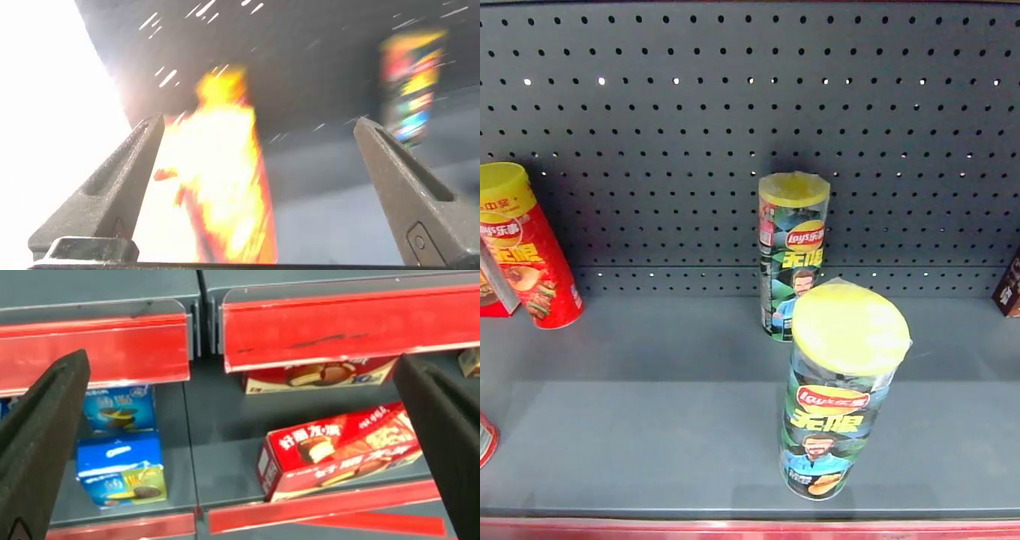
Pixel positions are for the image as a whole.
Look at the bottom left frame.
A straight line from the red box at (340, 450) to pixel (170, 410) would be 25.1 cm long.
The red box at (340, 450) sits 47.1 cm from the camera.
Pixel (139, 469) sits 43.0 cm from the camera.
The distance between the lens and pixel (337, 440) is 47.5 cm.
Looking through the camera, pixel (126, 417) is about 52.3 cm away.
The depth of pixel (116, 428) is 54.1 cm.
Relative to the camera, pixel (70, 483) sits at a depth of 52.0 cm.
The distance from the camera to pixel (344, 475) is 52.6 cm.
